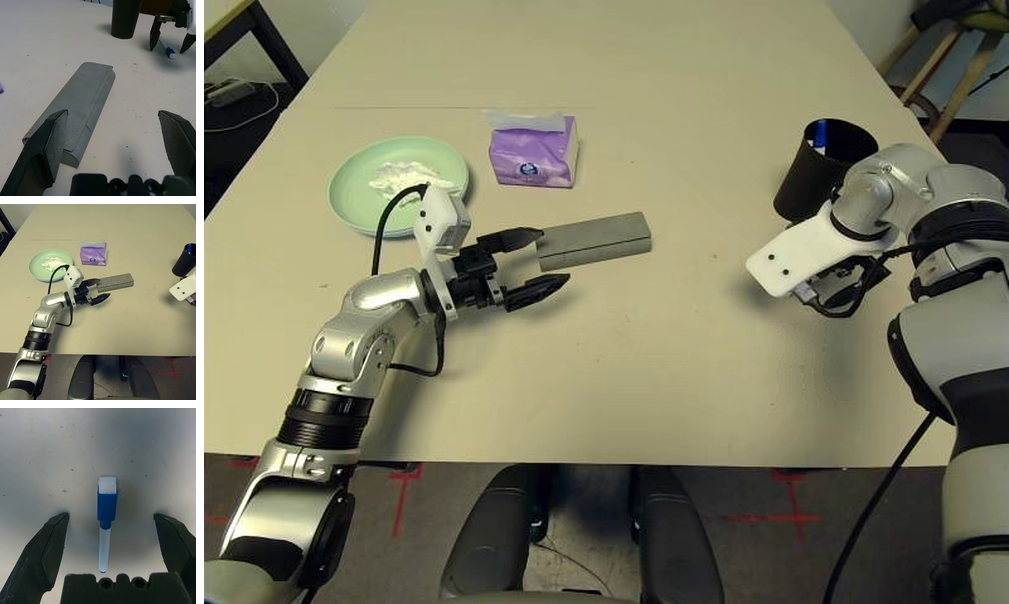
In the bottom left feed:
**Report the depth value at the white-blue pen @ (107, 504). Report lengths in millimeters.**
About 117 mm.

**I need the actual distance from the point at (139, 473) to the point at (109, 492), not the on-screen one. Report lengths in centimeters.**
About 2.3 cm.

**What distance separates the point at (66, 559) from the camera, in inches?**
About 6.9 in.

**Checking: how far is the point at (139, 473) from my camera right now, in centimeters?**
About 10.6 cm.

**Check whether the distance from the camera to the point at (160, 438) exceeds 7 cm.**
Yes.

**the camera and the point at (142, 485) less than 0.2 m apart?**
Yes.

